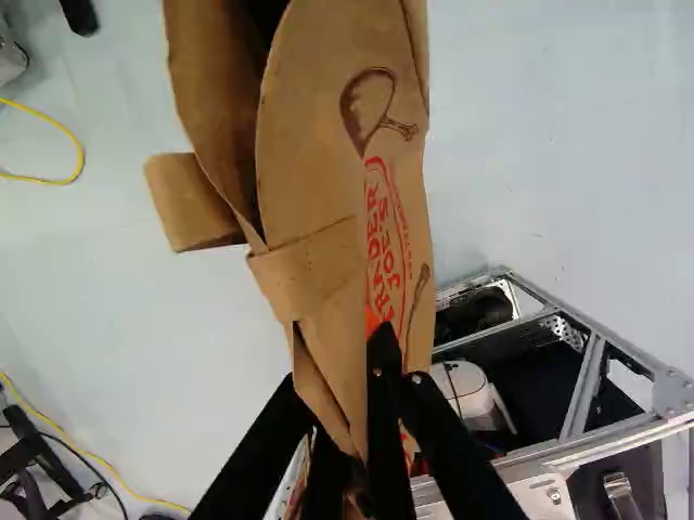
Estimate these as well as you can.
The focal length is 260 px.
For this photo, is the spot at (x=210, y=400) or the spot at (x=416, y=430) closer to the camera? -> The spot at (x=416, y=430)
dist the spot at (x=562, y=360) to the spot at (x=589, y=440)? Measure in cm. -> 20.2 cm
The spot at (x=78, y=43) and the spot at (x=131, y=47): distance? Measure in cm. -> 16.2 cm
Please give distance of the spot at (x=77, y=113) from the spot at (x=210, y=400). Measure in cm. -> 102.3 cm
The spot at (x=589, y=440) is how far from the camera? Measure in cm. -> 27.4 cm
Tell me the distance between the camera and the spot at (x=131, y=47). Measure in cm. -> 64.1 cm
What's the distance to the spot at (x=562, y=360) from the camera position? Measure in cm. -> 44.5 cm
